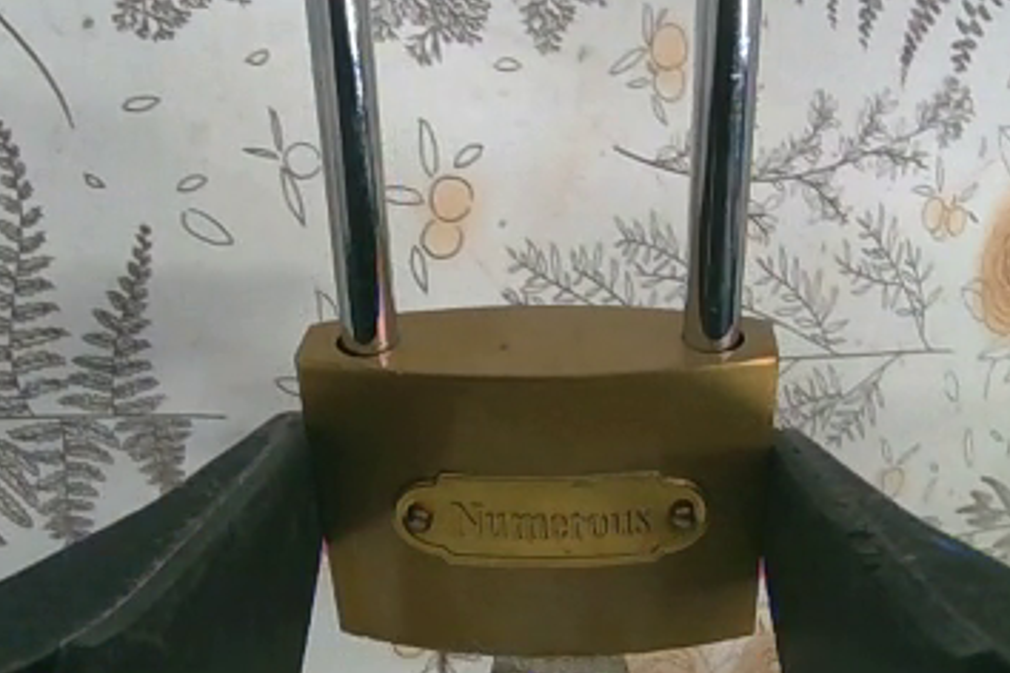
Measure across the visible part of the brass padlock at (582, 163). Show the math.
Actual size ≈ 4.6 cm
Endpoints: (323, 163), (748, 163)
Apparent size = 748 - 323 = 425 px
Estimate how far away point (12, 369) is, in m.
0.180
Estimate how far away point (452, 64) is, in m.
0.212
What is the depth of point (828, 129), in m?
0.274
